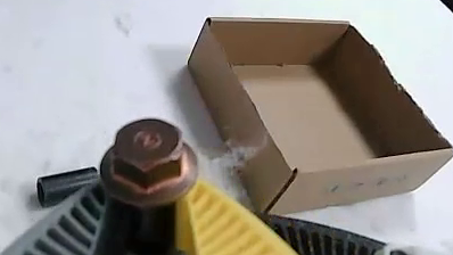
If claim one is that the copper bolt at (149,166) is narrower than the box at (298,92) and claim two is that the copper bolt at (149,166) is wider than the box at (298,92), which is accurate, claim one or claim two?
claim one
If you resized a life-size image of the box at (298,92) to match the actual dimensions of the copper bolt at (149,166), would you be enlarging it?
no
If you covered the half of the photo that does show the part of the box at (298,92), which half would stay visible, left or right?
left
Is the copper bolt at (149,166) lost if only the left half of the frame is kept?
no
